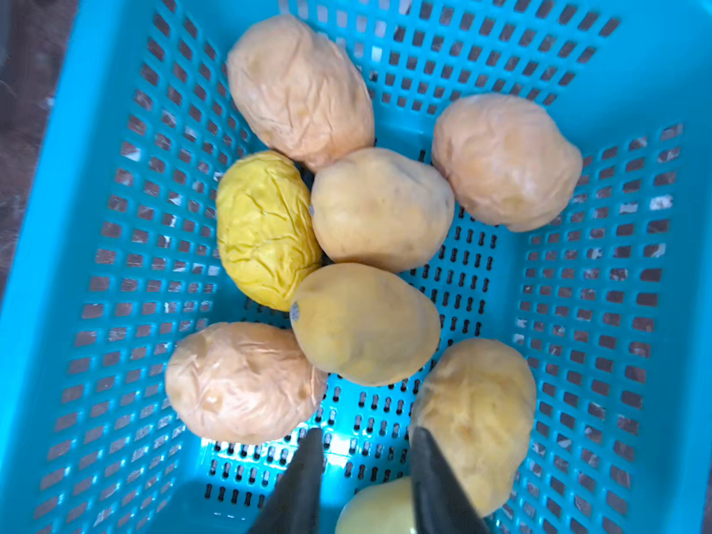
Forward gap along the approach axis between gripper tips and the yellow potato located at (266, 238)? Tell me briefly.
Answer:
Looks like 8.7 cm.
What distance along the pointing axis separates the jaws from the teal basket located at (604, 292)? Tell me briefly.
Answer:
7.2 cm more.
How much should the hand move in the plane at right angles to the fingers to point right at the teal basket located at (604, 292)? Tell me briefly.
Answer:
Slide 12.2 cm to the right and 0.9 cm up.
How far does the yellow potato located at (266, 238) sit to either side of the jaws? Tell me briefly.
Answer:
Should be 5.4 cm to the left.
